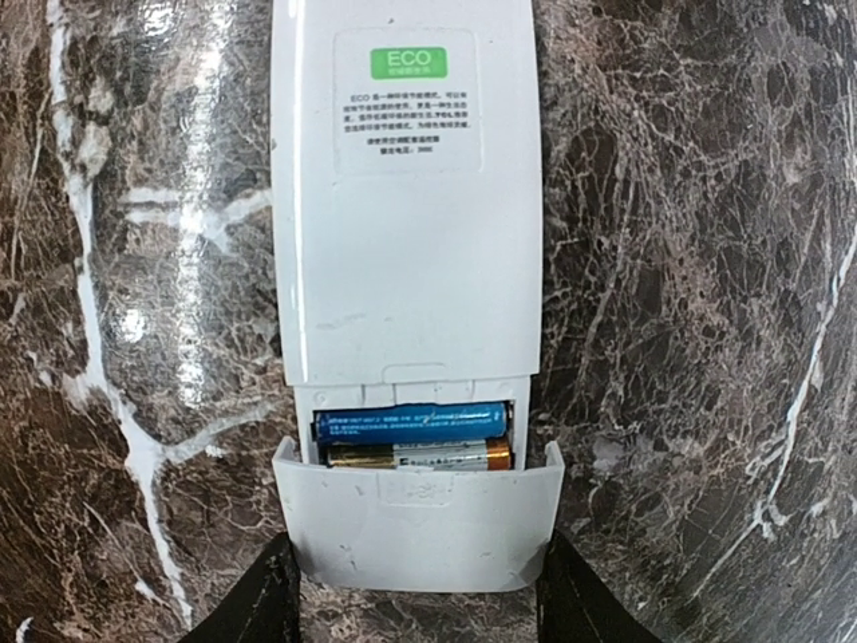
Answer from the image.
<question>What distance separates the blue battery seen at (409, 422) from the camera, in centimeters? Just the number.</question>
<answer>9.8</answer>
